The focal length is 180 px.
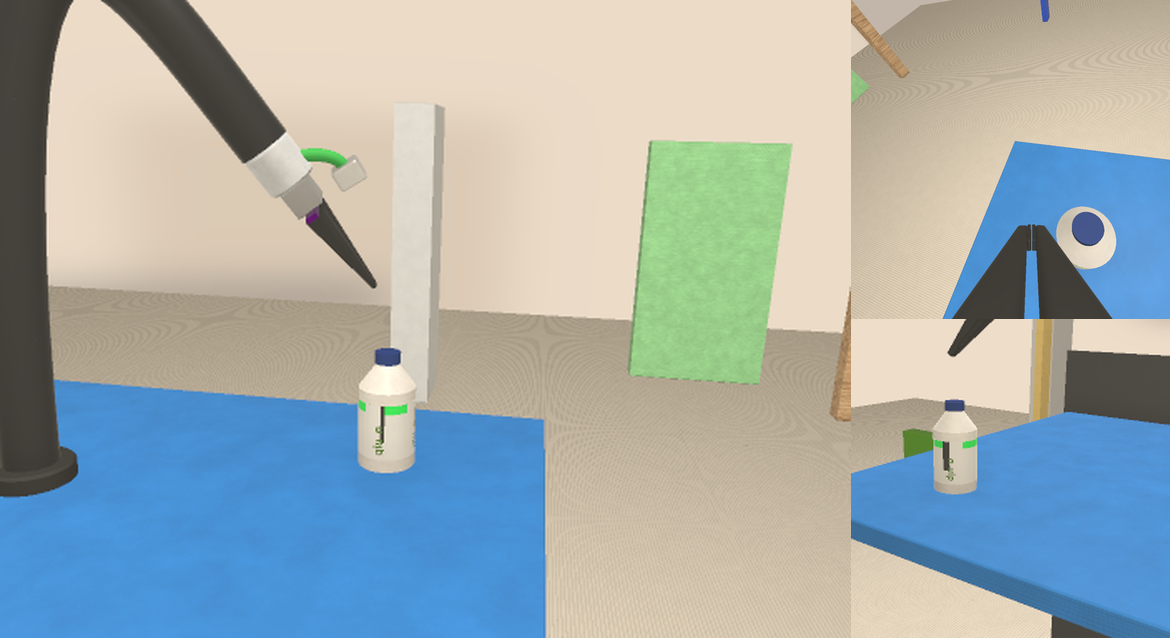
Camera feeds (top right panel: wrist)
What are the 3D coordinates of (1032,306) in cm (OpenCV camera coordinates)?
(3.2, 21.0, 25.2)

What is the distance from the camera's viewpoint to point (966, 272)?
0.304 meters

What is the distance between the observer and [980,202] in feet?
4.204

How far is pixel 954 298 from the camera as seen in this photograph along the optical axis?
29.0 cm

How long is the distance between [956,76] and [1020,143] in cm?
227.4

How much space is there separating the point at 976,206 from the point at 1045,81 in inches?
54.86

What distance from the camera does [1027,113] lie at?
5.332 ft

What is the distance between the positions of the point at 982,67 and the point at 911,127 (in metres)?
1.105

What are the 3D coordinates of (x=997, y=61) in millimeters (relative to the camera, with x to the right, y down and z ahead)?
(-152, -1238, 2274)

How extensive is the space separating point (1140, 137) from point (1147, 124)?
0.144 meters

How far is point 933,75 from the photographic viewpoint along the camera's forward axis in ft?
8.198

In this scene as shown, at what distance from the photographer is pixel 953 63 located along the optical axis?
2549mm

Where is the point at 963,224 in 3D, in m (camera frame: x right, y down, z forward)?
(-0.307, 0.430, 1.234)

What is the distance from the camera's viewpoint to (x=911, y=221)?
4.490 feet

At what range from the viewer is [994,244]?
31.4 cm

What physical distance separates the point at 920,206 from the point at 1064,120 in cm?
131.1

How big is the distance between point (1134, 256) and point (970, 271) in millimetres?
257

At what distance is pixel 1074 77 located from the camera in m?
1.720
